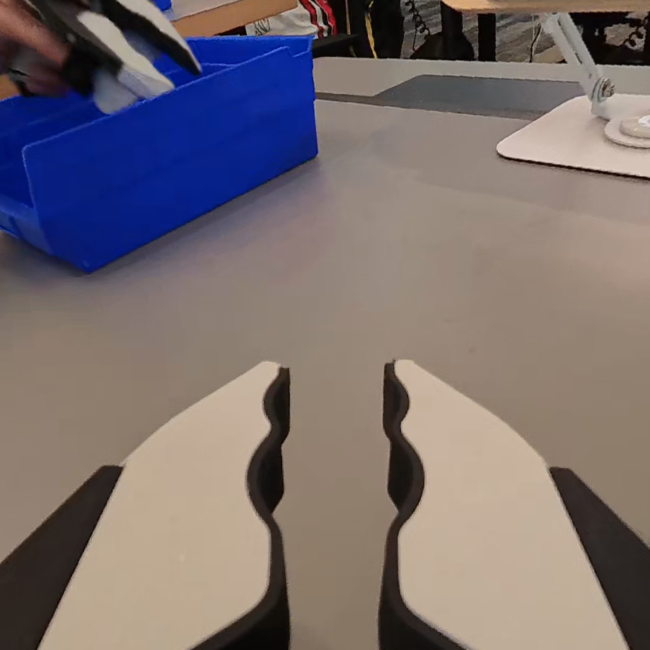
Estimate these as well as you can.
The z-distance from the camera to pixel <569, 561> is 0.072 m.
In camera coordinates, pixel <88, 380> has a depth of 0.351 m.
The camera is separated from pixel <15, 648> by 0.062 m.
Seen from the camera, pixel <490, 626> lies at a depth of 0.063 m.
Pixel <187, 513> is at a depth of 0.081 m.
The camera is separated from pixel <97, 581> by 0.070 m.
From the viewpoint of this photo, pixel <435, 266> is 0.388 m away.
